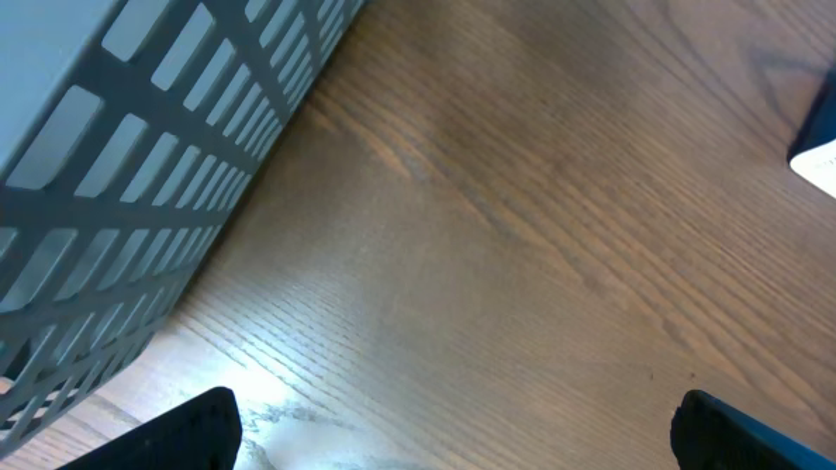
Compared with the jaws, the grey slatted basket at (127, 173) is off to the left.
Along where the gripper points, the separation between its tips and the grey slatted basket is 6.9 cm.
